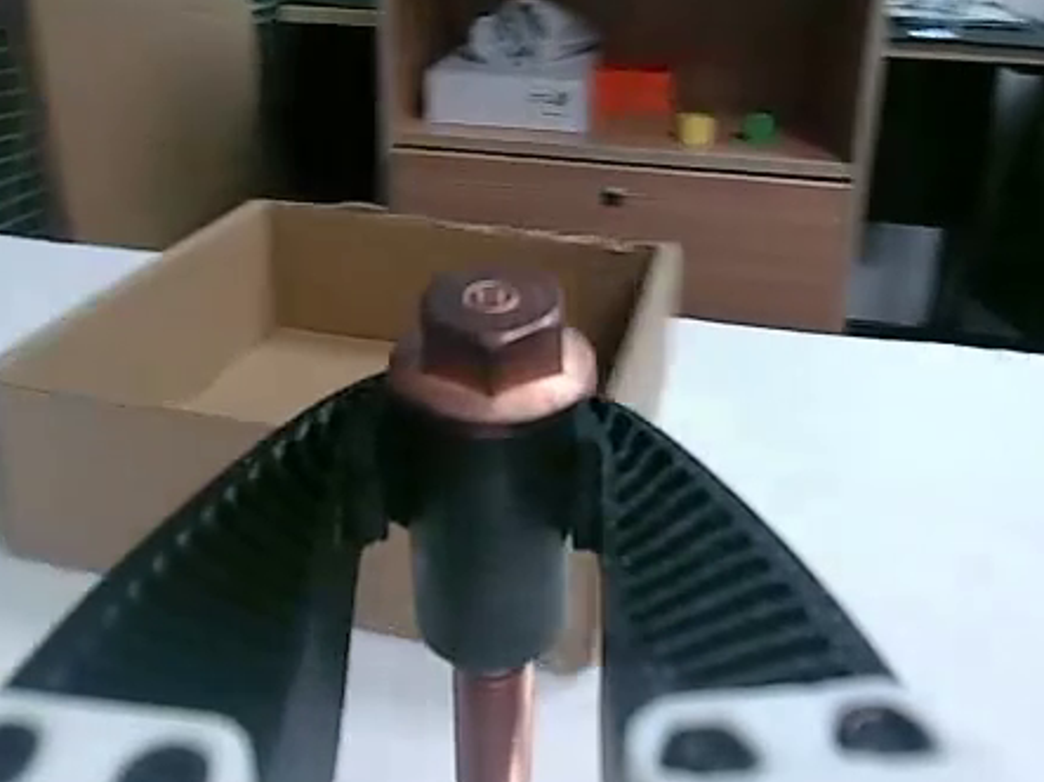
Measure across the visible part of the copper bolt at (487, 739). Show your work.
Real span ≈ 1.0 cm
Endpoints: (456, 739), (531, 739)
Apparent span = 531 - 456 = 75 px
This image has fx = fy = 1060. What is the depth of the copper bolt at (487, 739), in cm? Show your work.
Depth = focal length × real span / apparent span = 1060 × 1.0 / 75 = 14.1 cm
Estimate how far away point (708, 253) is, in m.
1.253
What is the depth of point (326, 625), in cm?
9.7
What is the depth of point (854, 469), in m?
0.325
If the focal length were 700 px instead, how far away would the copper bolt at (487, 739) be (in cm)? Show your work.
Depth = focal length × real span / apparent span = 700 × 1.0 / 75 = 9.3 cm
